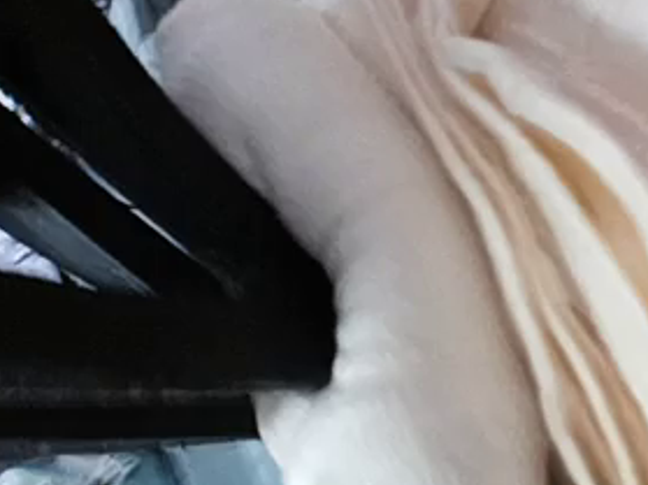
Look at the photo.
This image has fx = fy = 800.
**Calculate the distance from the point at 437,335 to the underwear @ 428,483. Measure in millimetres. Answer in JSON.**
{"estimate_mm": 17}

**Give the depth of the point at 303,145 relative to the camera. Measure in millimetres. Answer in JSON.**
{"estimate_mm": 99}

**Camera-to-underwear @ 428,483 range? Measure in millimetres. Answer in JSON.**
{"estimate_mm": 82}

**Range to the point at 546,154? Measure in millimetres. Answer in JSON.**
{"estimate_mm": 81}

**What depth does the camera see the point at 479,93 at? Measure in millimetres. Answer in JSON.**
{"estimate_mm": 89}

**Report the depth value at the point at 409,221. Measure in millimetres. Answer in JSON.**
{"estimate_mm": 93}

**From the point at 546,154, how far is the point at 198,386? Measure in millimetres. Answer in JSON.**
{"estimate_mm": 46}

